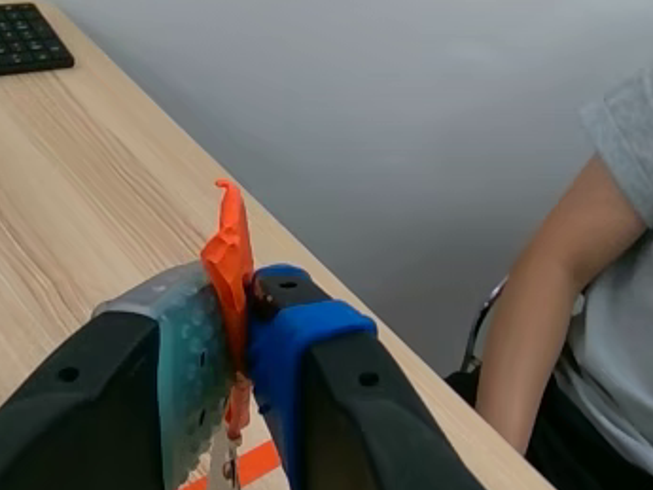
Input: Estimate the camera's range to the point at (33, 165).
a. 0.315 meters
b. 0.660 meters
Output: b. 0.660 meters
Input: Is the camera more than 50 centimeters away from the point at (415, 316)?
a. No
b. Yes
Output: b. Yes
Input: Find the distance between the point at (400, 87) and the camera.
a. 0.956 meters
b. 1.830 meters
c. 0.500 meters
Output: a. 0.956 meters
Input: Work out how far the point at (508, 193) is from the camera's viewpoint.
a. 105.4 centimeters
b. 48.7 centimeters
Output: a. 105.4 centimeters
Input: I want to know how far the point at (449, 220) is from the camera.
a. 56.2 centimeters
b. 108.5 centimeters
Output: b. 108.5 centimeters
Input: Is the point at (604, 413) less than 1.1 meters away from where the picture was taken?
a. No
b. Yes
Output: b. Yes
